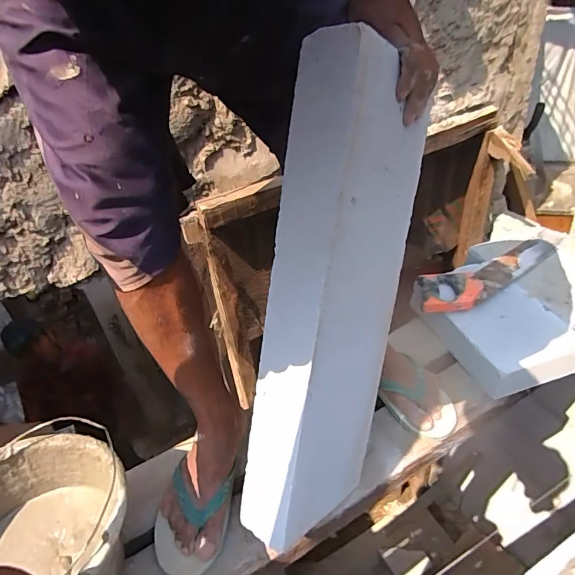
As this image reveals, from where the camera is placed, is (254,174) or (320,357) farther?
(254,174)

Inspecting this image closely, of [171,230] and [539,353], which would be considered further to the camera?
[539,353]

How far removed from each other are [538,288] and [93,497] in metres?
0.921

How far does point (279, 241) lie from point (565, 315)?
668mm

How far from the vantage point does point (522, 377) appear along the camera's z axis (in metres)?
0.744

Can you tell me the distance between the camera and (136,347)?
7.422 ft

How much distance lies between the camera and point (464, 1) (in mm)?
1038

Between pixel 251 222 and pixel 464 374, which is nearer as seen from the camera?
pixel 464 374

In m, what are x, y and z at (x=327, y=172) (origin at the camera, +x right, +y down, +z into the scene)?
(0.042, -0.120, 0.440)

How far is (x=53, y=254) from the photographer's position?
86.5cm

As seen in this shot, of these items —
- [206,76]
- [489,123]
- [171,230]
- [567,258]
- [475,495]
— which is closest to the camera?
[206,76]

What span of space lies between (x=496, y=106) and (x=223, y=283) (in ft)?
3.071

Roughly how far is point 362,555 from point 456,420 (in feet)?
6.374

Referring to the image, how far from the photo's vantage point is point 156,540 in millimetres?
615

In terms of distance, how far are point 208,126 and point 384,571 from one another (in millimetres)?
2326

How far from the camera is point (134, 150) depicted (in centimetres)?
47.0

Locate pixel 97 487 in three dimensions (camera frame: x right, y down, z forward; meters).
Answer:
(-0.262, 0.276, 0.581)

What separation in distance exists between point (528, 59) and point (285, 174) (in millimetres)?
1132

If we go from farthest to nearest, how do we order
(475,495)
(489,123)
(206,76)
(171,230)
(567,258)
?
(475,495), (489,123), (567,258), (171,230), (206,76)

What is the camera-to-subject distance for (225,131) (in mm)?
917

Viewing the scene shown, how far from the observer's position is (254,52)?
478 mm

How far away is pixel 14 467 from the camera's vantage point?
0.570 metres

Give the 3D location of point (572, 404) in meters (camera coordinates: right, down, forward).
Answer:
(0.955, 0.391, 1.414)
